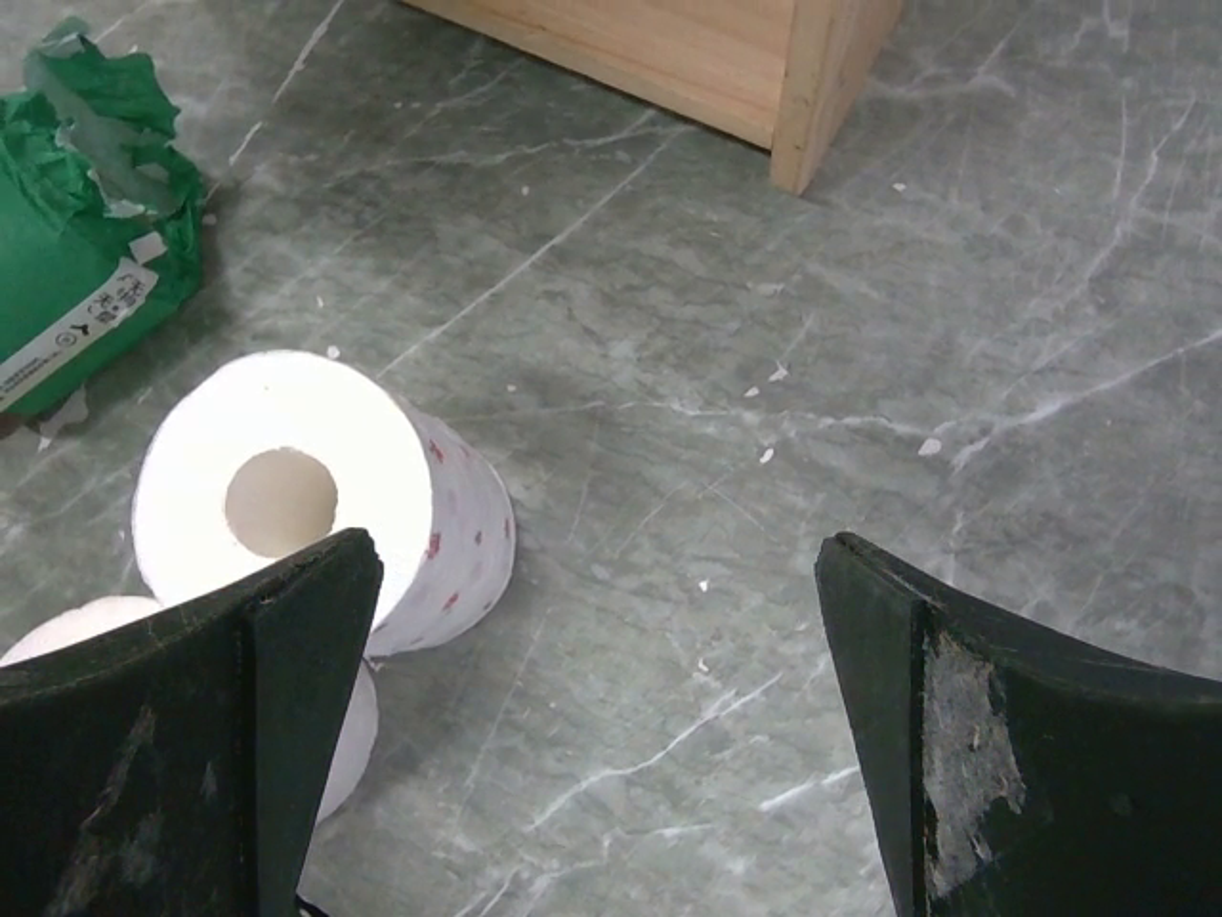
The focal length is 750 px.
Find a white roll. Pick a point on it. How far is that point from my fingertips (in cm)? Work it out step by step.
Where the fingertips would meet: at (609, 538), depth ≈ 14.9 cm
White roll: at (287, 449), depth ≈ 25.7 cm
Ahead = object depth − fingertip depth = 25.7 − 14.9 = 10.8 cm
Right of the fingertips ≈ -11.3 cm
Down from the fingertips ≈ -1.8 cm
Distance = √(ahead² + right² + down²) = √(10.8² + (-11.3)² + (-1.8)²) = 15.7 cm
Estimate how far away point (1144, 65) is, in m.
0.38
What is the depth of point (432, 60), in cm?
41.7
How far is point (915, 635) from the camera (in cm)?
10.3
